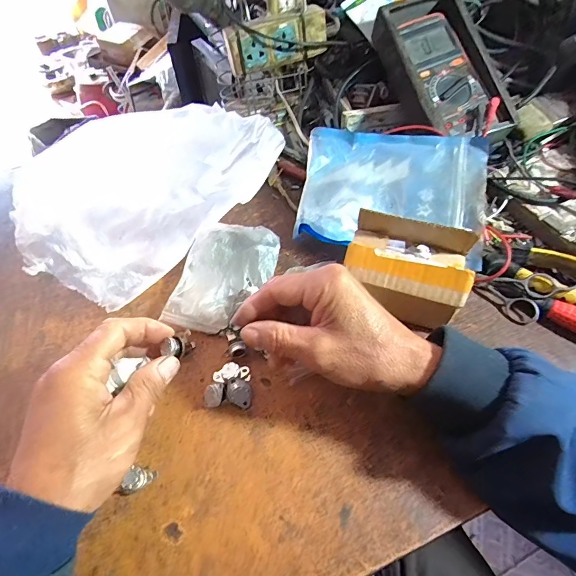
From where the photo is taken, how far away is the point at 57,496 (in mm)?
203

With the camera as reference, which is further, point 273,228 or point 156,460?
point 273,228

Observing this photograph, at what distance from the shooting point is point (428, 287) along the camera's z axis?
33.0cm

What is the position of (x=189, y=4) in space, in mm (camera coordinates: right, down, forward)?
(-117, -339, 454)

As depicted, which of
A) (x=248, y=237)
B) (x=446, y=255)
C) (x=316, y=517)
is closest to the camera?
(x=316, y=517)

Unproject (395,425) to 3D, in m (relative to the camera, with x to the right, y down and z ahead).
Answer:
(0.089, 0.113, 0.312)

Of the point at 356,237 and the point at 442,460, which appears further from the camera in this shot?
the point at 356,237

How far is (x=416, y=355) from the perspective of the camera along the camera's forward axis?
9.99 inches

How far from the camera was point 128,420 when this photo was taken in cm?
23.4

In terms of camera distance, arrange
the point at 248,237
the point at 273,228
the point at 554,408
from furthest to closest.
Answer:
the point at 273,228 > the point at 248,237 > the point at 554,408

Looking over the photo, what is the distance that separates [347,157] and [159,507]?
1.319ft

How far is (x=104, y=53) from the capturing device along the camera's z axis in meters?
2.049

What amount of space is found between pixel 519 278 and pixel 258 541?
334 mm

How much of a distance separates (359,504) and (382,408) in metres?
0.076

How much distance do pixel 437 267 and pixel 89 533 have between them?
0.340m

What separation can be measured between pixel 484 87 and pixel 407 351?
1.422 feet

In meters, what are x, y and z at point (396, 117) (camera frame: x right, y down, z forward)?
(0.159, -0.251, 0.558)

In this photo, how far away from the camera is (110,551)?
0.861 feet

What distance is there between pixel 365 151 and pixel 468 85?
0.183 metres

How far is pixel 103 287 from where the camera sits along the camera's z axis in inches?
13.99

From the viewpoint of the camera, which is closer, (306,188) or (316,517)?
(316,517)

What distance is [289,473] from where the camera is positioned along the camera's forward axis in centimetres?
29.2

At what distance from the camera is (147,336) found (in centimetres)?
28.0
